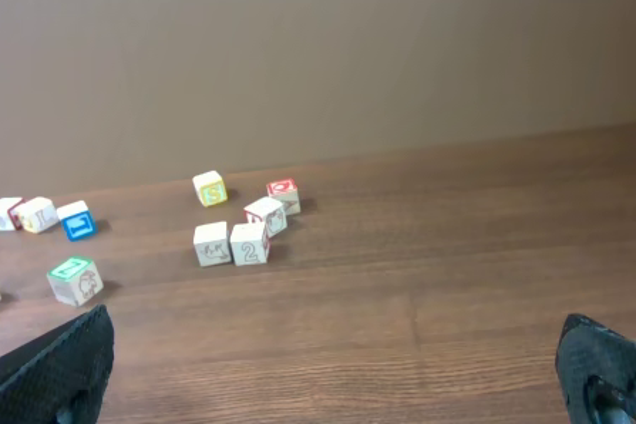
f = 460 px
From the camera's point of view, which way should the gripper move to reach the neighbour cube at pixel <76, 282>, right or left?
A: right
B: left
B: left
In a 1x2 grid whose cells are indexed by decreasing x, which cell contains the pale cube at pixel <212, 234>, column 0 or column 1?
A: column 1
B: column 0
A: column 1
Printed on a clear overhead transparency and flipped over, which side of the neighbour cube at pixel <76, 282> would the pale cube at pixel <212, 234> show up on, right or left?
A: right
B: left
B: left
